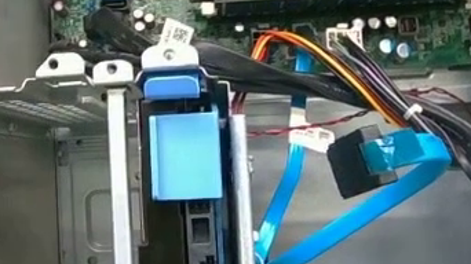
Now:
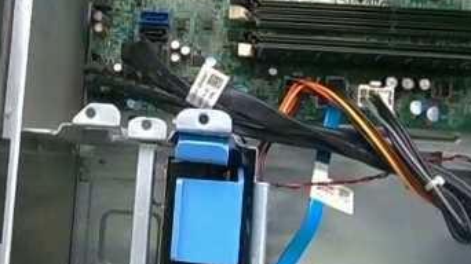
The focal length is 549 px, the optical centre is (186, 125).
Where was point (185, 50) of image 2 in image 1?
[148, 17]
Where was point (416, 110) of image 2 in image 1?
[386, 49]
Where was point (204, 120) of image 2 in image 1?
[170, 55]
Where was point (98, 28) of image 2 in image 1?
[58, 6]
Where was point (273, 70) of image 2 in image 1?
[239, 27]
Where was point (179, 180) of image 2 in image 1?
[152, 118]
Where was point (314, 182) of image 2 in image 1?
[292, 126]
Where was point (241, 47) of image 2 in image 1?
[204, 6]
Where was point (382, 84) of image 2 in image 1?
[349, 26]
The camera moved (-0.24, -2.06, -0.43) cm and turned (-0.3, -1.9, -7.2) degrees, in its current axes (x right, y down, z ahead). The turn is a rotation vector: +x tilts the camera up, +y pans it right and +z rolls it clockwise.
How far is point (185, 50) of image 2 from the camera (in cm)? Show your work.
In image 1: (148, 17)
Lens distortion: small
Without the rotation = (148, 17) rotated by (0.3, 1.9, 7.2) degrees = (180, 11)
Disparity in y = 11 - 50 = -39 px
Pixels from centre = 11 - 125 = -114 px
Depth = (focal length * move down - pixels from centre * move ahead) / disparity = (549 * (-2.06) - (-114) * (-0.43)) / (-39) = (-1130.94 - 49.02) / (-39) = -1179.96 / (-39) = 30.3 cm
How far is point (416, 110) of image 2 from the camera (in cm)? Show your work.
In image 1: (386, 49)
Lens distortion: small
Without the rotation = (386, 49) rotated by (0.3, 1.9, 7.2) degrees = (415, 72)
Disparity in y = 72 - 110 = -38 px
Pixels from centre = 72 - 125 = -53 px
Depth = (focal length * move down - pixels from centre * move ahead) / disparity = (549 * (-2.06) - (-53) * (-0.43)) / (-38) = (-1130.94 - 22.79) / (-38) = -1153.73 / (-38) = 30.4 cm
